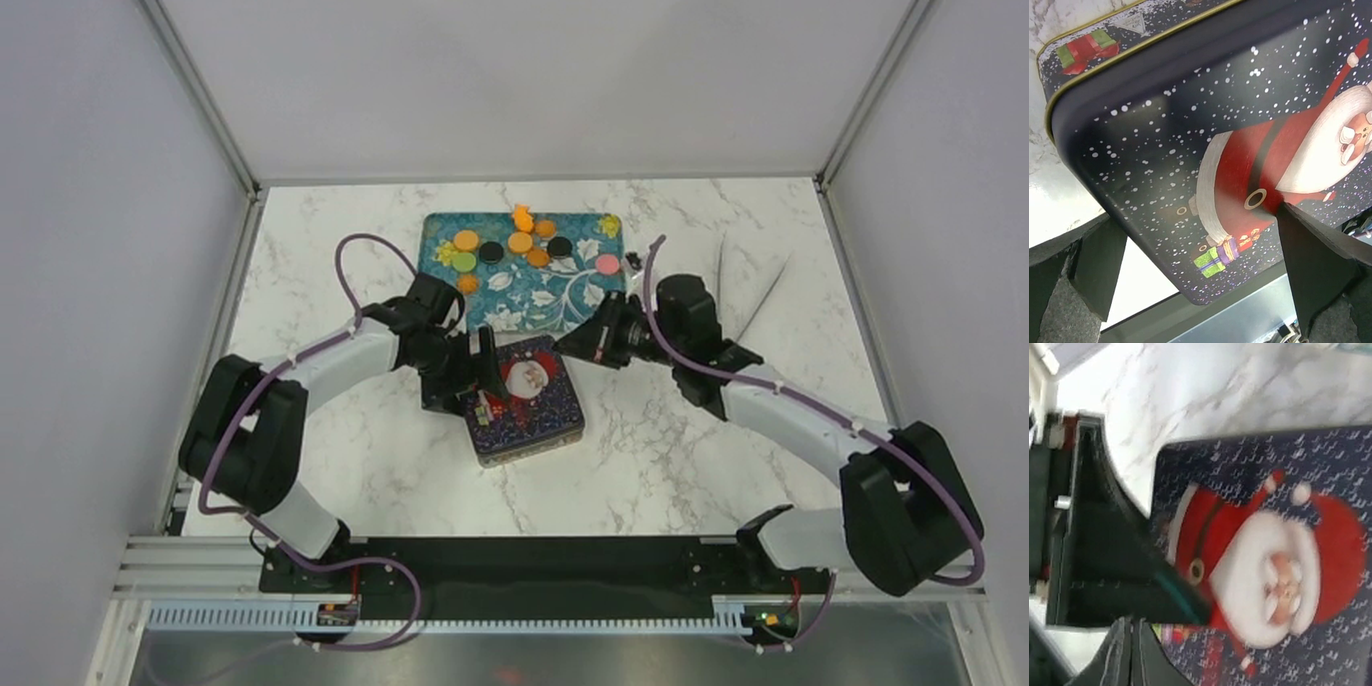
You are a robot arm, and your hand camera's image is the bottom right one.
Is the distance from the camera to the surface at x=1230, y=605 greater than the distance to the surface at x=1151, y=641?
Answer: Yes
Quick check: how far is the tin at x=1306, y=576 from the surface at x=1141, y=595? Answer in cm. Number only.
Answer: 8.3
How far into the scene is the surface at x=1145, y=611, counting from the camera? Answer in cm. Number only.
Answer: 25.3
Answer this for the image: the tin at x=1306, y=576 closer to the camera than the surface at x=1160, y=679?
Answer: No
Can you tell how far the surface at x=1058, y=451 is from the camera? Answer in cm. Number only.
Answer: 24.3
